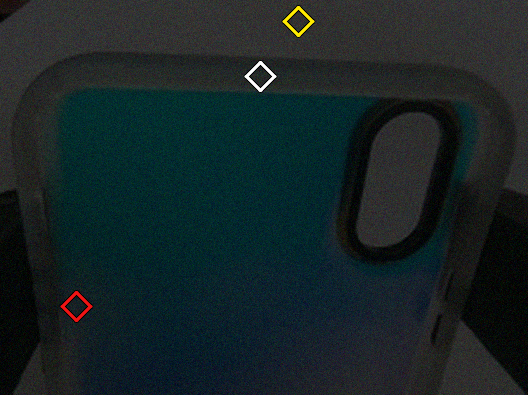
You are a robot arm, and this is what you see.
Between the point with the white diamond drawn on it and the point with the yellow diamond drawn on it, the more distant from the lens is the point with the yellow diamond drawn on it.
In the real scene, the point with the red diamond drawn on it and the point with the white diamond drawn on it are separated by 5.0 cm, point to point.
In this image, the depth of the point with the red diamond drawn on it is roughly 8.7 cm.
